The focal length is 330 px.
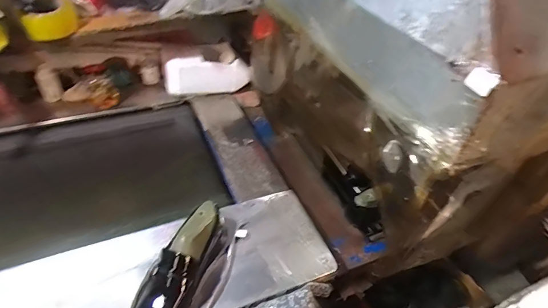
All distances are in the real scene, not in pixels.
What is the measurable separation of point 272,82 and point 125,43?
44.7 centimetres

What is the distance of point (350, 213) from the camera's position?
2.651 feet

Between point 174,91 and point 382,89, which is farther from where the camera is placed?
point 174,91

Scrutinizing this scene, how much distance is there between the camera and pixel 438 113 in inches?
20.10

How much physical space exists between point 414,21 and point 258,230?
483 mm

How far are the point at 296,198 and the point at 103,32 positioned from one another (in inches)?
25.43

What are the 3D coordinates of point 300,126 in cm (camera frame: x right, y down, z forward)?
(8.7, -8.8, 109.3)

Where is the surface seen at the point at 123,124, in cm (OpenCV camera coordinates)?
(-45.4, -8.9, 101.1)

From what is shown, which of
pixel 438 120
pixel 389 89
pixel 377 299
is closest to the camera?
pixel 438 120

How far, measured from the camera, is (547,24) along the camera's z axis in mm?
440

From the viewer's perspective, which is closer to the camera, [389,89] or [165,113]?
[389,89]

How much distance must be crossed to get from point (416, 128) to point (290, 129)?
0.572 m

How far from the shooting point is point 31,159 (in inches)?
34.15

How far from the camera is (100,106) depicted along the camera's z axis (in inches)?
40.23

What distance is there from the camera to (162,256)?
1.914 feet

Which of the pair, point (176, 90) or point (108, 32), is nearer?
point (108, 32)

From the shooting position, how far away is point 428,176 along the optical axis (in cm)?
55.9

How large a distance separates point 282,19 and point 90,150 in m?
0.624

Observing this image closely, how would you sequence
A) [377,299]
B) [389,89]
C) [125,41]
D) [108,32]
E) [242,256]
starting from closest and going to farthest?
[389,89]
[242,256]
[108,32]
[125,41]
[377,299]

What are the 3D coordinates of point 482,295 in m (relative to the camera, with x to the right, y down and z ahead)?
(0.645, 0.440, 1.039)

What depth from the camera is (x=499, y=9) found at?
1.362 feet

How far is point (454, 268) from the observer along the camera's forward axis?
106.6 centimetres

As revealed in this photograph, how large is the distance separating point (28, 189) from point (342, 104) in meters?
0.892
